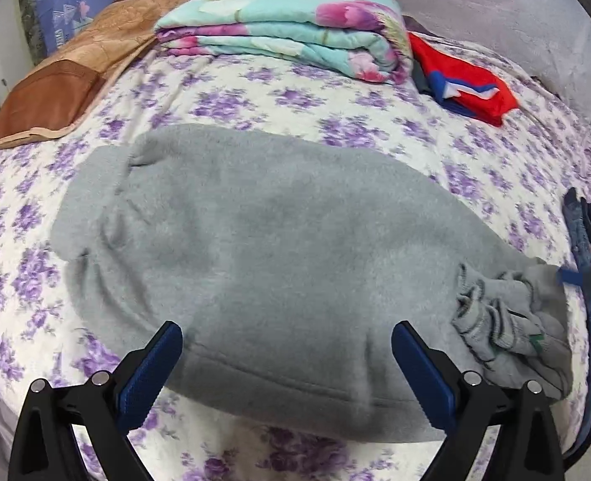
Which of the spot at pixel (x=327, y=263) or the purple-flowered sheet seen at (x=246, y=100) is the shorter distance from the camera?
The spot at pixel (x=327, y=263).
